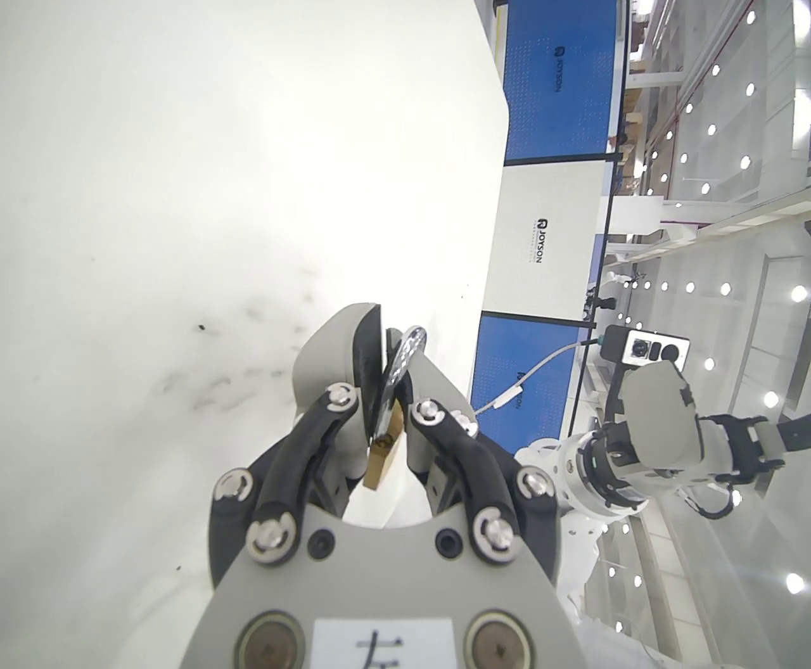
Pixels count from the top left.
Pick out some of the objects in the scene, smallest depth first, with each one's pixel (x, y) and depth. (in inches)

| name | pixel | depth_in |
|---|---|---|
| blue partition panel | [559, 56] | 89.3 |
| white partition panel | [543, 240] | 101.3 |
| blue partition panel | [507, 348] | 111.0 |

